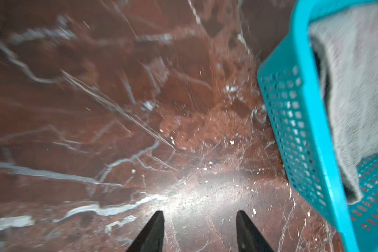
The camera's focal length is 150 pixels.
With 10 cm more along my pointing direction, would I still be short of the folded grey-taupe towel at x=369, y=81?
Yes
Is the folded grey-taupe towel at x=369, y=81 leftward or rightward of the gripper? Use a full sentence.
Compared with the jaws, the folded grey-taupe towel at x=369, y=81 is off to the right.
